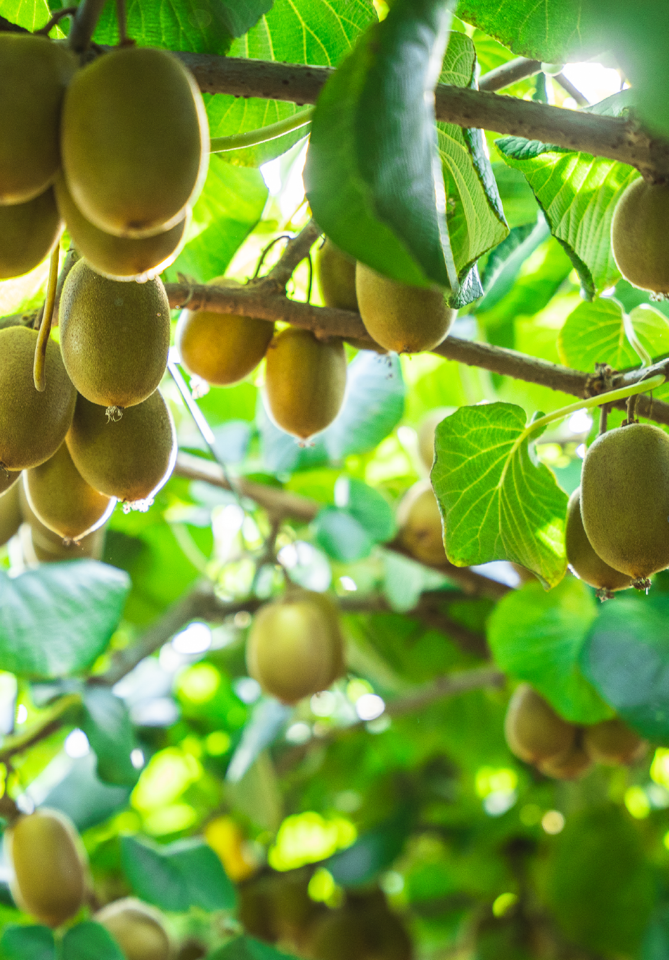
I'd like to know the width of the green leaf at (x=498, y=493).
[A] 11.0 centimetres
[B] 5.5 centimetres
B
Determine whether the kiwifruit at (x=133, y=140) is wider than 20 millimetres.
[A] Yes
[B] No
A
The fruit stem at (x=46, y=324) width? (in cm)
0.4 centimetres
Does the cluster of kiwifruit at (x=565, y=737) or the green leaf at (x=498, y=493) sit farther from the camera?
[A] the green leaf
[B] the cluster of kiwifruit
B
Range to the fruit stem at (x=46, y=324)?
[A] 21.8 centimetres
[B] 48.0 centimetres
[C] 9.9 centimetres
B
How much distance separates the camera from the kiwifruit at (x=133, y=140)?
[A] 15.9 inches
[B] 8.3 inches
A
